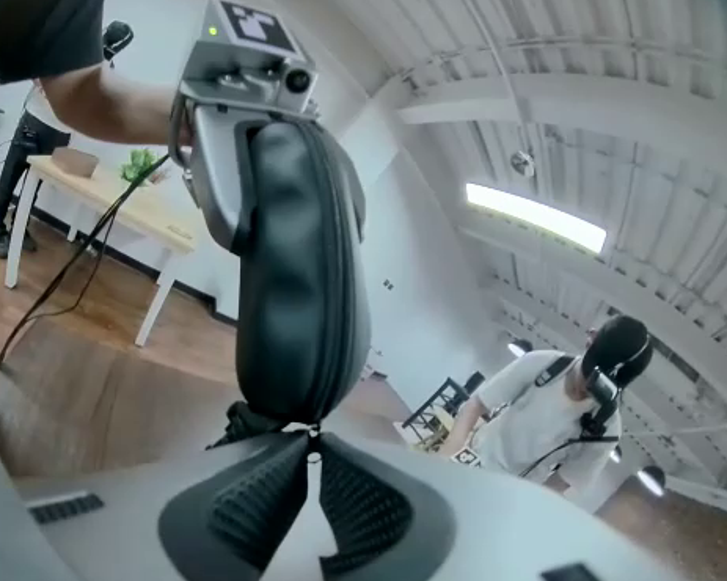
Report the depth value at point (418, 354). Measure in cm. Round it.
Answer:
The camera is 457 centimetres from point (418, 354).
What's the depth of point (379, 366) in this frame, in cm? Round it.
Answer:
The camera is 399 centimetres from point (379, 366).
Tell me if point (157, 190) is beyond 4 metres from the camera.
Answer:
no
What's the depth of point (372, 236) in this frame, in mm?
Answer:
That's 2906 millimetres.
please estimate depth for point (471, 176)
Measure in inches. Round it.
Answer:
Its depth is about 109 inches.
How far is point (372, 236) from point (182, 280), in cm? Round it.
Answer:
222 centimetres or so.
